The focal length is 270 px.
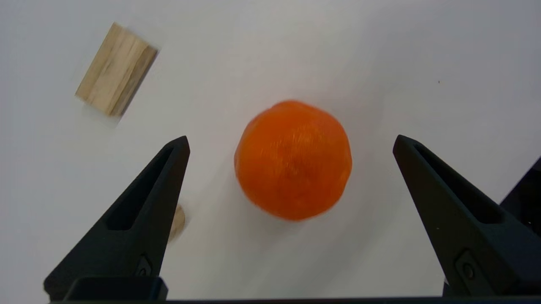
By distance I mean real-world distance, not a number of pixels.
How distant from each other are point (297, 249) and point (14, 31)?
27.8cm

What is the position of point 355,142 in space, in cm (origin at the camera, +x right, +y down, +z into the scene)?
(6.3, -1.0, 21.3)

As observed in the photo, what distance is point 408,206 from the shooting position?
0.717ft

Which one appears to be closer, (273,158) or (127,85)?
(273,158)

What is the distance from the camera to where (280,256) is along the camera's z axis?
0.23 metres

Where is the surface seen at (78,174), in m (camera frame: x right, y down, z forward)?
(-0.159, 0.015, 0.219)

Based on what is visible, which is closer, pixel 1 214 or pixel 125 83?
pixel 125 83

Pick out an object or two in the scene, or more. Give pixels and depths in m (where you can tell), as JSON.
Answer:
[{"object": "orange", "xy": [293, 160], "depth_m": 0.141}, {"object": "small tan ball", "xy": [177, 221]}]

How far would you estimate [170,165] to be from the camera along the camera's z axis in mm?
100

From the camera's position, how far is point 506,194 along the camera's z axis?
0.712 ft

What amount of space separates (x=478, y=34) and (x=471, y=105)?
5.3 centimetres

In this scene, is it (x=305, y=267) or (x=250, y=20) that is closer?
(x=250, y=20)

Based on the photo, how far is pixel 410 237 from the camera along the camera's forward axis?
0.728 feet

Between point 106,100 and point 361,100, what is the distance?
0.622ft

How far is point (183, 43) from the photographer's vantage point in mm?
206

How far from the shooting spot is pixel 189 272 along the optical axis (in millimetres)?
228

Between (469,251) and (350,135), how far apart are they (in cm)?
14.4

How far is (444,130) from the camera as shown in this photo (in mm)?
211
